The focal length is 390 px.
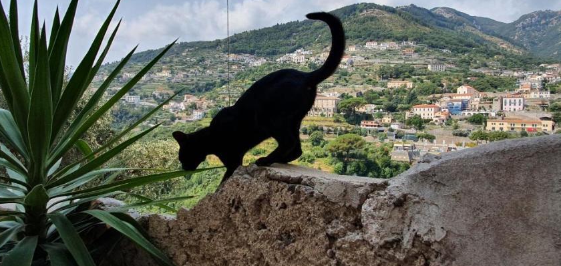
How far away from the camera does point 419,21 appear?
12.6 feet

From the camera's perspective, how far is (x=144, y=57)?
3190mm

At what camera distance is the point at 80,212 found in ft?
5.14

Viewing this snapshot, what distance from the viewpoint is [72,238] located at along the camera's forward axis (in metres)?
1.30

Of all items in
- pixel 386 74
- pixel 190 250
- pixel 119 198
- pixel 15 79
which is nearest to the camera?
pixel 15 79

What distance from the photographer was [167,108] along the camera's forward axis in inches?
124

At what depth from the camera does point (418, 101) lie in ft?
9.44

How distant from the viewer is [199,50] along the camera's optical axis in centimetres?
393

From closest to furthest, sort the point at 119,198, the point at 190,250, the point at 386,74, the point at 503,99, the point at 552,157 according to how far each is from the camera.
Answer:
1. the point at 552,157
2. the point at 190,250
3. the point at 503,99
4. the point at 386,74
5. the point at 119,198

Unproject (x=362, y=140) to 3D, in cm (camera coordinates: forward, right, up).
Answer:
(245, 51, -4)

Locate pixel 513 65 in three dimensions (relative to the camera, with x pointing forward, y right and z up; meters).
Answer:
(3.15, 1.90, 0.56)

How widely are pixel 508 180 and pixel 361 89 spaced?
174 cm

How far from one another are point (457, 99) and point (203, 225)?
2053 millimetres

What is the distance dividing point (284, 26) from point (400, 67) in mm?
1178

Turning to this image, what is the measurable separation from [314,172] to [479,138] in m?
0.98

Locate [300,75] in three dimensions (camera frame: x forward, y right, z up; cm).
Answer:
(154, 8, 23)

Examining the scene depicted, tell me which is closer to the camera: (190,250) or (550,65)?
(190,250)

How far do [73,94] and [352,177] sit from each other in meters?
1.11

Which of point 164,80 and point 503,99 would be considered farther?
point 164,80

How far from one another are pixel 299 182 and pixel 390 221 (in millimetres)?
353

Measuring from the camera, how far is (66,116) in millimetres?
1507

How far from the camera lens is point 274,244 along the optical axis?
1.44 meters

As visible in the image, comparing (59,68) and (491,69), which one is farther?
(491,69)
